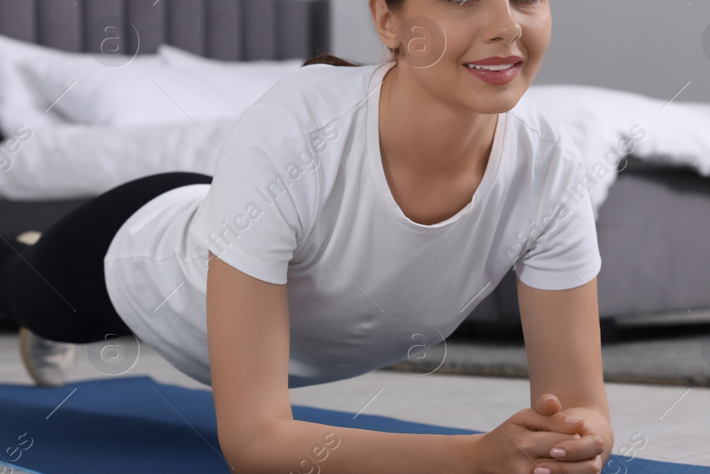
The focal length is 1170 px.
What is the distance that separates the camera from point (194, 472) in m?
1.49

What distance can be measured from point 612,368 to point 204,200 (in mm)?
1387

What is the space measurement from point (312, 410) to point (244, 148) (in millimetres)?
846

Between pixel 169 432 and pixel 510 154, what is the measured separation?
787mm

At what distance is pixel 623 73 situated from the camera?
5666 millimetres

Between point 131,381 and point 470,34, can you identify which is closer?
point 470,34

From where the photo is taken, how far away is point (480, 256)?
1.39m

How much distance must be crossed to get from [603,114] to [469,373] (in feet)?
2.43

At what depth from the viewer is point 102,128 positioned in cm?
370

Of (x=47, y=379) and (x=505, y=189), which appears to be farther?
(x=47, y=379)

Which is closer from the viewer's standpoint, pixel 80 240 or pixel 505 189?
pixel 505 189

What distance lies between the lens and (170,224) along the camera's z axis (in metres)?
1.60

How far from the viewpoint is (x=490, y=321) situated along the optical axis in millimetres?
3044

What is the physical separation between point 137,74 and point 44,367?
199cm

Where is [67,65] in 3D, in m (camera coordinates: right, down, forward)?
(-1.04, -0.62, 4.17)

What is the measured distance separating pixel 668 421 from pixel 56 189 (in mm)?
2309

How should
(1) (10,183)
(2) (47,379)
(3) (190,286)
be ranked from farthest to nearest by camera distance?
1. (1) (10,183)
2. (2) (47,379)
3. (3) (190,286)

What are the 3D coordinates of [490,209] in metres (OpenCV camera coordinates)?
(0.15, -0.03, 1.34)

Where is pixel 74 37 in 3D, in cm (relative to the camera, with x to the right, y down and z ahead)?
(-109, -78, 447)

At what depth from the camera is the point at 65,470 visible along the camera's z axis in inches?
58.8

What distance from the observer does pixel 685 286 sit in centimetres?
324

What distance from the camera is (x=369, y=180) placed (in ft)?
4.27

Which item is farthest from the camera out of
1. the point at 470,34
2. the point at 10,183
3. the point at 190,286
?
the point at 10,183
